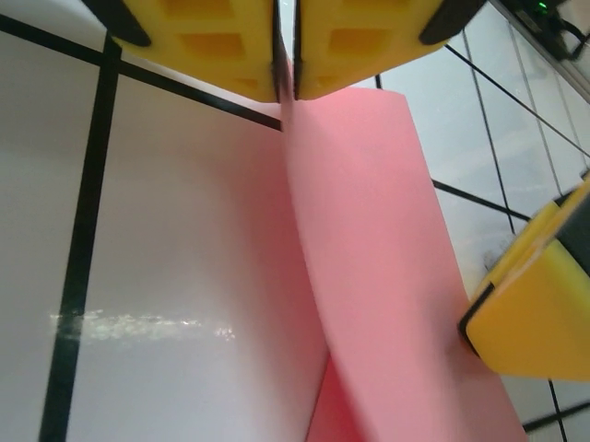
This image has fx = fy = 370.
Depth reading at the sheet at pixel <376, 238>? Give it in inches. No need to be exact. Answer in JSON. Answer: {"value_in": 5}
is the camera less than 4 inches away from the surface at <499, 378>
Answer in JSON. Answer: {"value": false}
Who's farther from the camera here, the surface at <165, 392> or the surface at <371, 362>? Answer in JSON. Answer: {"value": "surface at <371, 362>"}
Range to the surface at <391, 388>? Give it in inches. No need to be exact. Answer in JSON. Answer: {"value_in": 4}
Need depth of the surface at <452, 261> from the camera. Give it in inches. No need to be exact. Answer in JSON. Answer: {"value_in": 6}
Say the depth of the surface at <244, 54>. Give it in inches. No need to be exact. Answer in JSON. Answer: {"value_in": 3}
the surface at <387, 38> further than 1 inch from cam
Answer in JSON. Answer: {"value": true}
